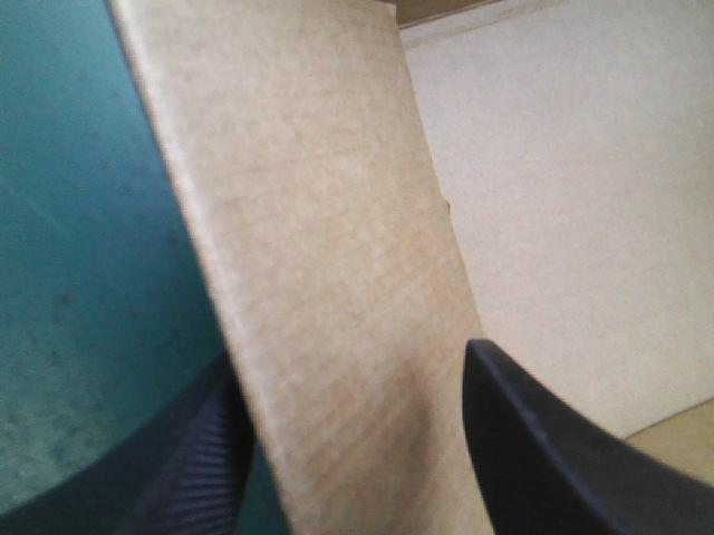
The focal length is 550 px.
shallower of point (667, 239) and point (237, 57)	point (237, 57)
